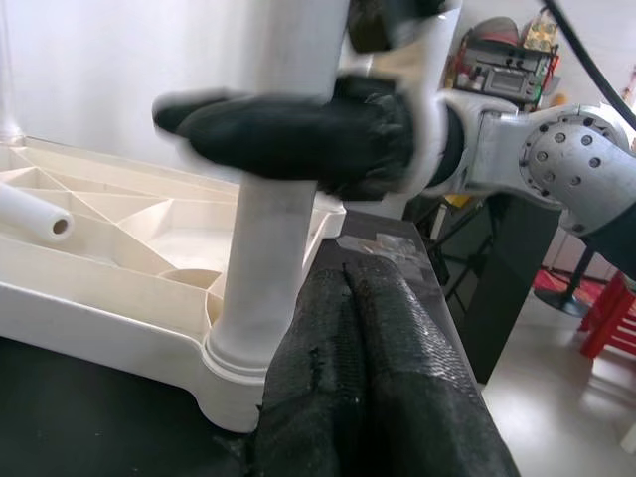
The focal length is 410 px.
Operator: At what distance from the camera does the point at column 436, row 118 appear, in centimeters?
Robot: 18.9 centimeters
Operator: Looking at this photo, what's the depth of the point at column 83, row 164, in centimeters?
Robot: 48.8 centimeters
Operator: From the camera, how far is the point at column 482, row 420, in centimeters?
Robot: 5.6 centimeters
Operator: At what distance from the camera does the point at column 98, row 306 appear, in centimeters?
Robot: 24.2 centimeters
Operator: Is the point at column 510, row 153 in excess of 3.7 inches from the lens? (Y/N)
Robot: Y
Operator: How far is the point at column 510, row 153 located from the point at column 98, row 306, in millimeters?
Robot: 259 millimeters
